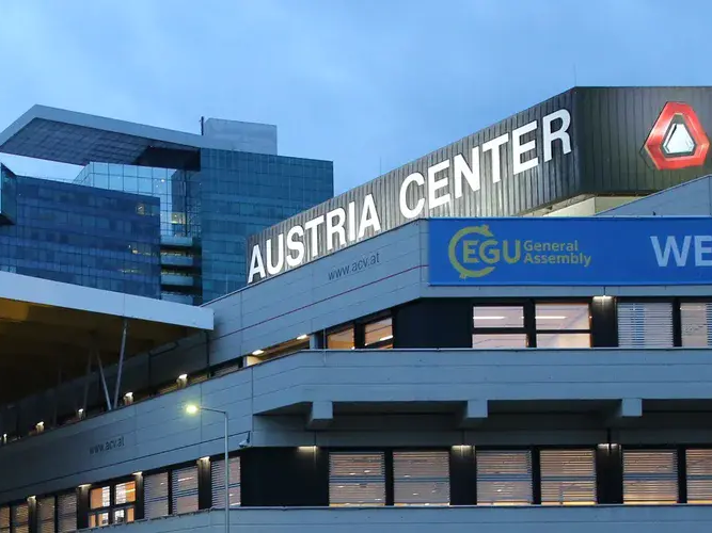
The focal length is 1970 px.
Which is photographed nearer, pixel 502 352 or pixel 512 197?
pixel 502 352

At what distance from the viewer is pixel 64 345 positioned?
2323 inches

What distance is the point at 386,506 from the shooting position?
4710 cm

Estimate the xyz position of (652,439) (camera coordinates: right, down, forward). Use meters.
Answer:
(7.01, 4.13, 47.87)

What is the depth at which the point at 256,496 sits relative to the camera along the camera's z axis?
47.7 meters

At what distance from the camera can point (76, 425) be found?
58.3 metres

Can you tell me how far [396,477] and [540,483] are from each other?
11.2ft

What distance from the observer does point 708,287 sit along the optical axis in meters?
47.6

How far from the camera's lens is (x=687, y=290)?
47514 mm

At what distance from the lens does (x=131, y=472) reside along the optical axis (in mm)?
54210

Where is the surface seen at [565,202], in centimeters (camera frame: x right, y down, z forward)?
(582, -181, 5616)

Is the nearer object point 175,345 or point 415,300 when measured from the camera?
point 415,300

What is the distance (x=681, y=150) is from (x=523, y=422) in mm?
11201

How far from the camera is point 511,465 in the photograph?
47.9m

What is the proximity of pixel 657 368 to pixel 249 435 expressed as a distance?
9699 mm

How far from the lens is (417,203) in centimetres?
6286

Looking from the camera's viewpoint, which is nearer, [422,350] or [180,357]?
[422,350]

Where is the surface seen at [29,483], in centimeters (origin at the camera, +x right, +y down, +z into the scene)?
(-1043, 697, 6232)

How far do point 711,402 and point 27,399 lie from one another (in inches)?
1181

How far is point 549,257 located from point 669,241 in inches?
112

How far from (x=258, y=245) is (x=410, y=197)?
42.9ft
